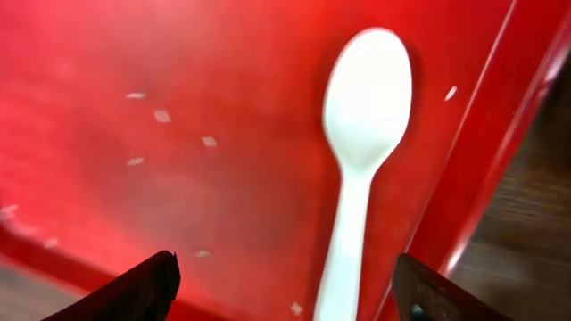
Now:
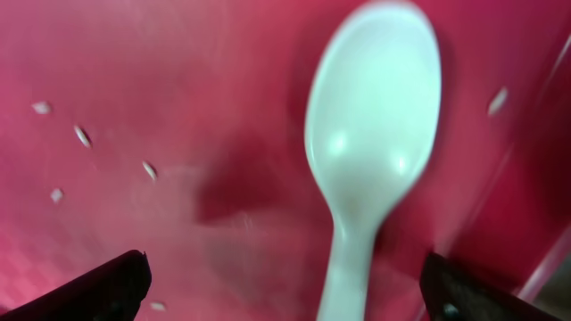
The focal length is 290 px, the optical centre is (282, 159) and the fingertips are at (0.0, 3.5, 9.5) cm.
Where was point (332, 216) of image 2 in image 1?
[340, 170]
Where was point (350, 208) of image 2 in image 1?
[353, 163]
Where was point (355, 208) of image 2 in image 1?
[356, 163]
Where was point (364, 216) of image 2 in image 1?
[362, 169]
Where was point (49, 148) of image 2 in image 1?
[137, 125]
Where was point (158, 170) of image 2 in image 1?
[218, 138]
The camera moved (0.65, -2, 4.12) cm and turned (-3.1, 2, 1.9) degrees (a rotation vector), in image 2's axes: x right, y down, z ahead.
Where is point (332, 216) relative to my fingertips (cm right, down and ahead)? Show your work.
In image 1: (340, 170)
Lens distortion: small
With the camera's turn undone = (340, 170) rotated by (3.1, -2, -1.9) degrees = (330, 153)
Disparity in y = 153 - 216 = -63 px
Pixels from centre = 153 - 159 = -6 px
Depth = (focal length * move down - pixels from centre * move ahead) / disparity = (290 * (-2) - (-6) * 4.12) / (-63) = (-580 - (-24.72)) / (-63) = -555.28 / (-63) = 8.8 cm
Right of the camera = (x - centre x) * depth / focal length = (332 - 282) * 8.8 / 290 = 1.5 cm
Down from the camera = (y - centre y) * depth / focal length = (216 - 159) * 8.8 / 290 = 1.7 cm
From the fingertips = (right, down, depth) - fingertips = (1.5, 1.7, 8.8) - (0.0, 3.5, 9.5) = (1.5, -1.8, -0.7) cm
Would the fingertips close on that exact spot? no
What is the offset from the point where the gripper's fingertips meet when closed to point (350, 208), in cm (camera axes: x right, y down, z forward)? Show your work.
In image 1: (353, 163)
Lens distortion: small
With the camera's turn undone = (353, 163) rotated by (3.1, -2, -1.9) degrees = (342, 145)
Disparity in y = 145 - 208 = -63 px
Pixels from centre = 145 - 159 = -14 px
Depth = (focal length * move down - pixels from centre * move ahead) / disparity = (290 * (-2) - (-14) * 4.12) / (-63) = (-580 - (-57.68)) / (-63) = -522.32 / (-63) = 8.3 cm
Right of the camera = (x - centre x) * depth / focal length = (350 - 282) * 8.3 / 290 = 1.9 cm
Down from the camera = (y - centre y) * depth / focal length = (208 - 159) * 8.3 / 290 = 1.4 cm
From the fingertips = (right, down, depth) - fingertips = (1.9, 1.4, 8.3) - (0.0, 3.5, 9.5) = (1.9, -2.1, -1.2) cm
Would the fingertips close on that exact spot? no
